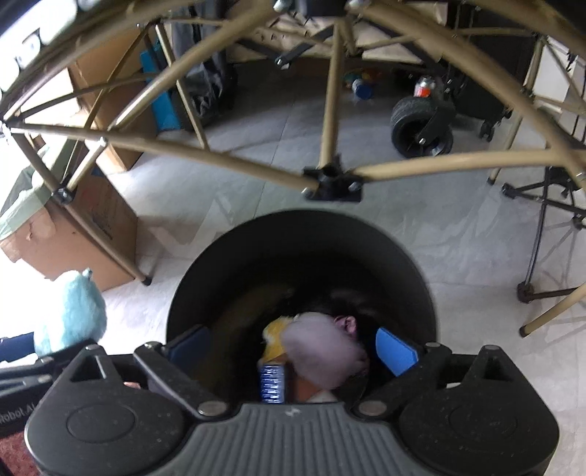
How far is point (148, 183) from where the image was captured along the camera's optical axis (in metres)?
0.744

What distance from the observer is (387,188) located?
0.613 meters

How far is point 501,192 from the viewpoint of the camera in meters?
0.575

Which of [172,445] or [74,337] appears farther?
[74,337]

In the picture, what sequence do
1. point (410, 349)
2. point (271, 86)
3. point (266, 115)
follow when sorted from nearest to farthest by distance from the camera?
1. point (410, 349)
2. point (266, 115)
3. point (271, 86)

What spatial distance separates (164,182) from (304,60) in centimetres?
79.0

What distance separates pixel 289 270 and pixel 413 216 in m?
0.381

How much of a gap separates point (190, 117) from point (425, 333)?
72.8 cm

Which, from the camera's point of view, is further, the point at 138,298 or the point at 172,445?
the point at 138,298

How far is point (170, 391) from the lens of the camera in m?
0.061

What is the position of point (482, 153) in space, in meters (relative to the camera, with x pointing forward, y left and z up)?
(0.156, -0.141, 0.083)

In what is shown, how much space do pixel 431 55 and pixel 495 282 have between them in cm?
53.0

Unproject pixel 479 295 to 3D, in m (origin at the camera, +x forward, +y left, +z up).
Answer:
(0.458, -0.377, -0.064)

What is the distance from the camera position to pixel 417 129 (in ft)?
1.897

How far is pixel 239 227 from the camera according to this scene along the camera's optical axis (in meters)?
0.247

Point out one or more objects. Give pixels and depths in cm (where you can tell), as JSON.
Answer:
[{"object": "black trash bin", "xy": [227, 256], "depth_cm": 26.0}, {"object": "fluffy lilac cloth", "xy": [322, 355]}]

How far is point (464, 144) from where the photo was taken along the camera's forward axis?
2.227 feet

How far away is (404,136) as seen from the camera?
60.1 centimetres
